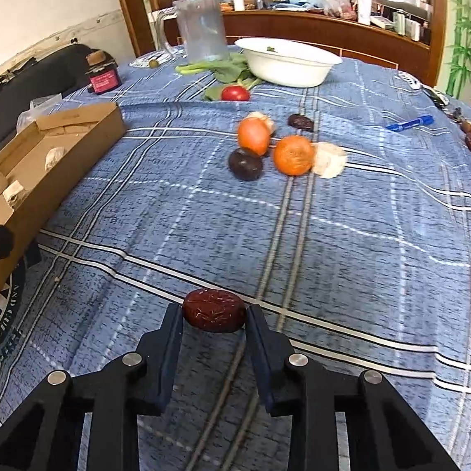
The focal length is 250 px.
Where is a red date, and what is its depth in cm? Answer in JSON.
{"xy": [214, 309], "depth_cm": 11.2}
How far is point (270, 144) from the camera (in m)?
0.21
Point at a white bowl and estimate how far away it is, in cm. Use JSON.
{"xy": [285, 61], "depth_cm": 24.3}
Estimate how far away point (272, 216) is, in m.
0.17
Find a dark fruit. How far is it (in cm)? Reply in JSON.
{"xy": [245, 163], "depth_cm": 17.9}
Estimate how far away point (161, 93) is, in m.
0.32
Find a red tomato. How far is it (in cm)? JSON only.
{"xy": [235, 93], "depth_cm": 24.7}
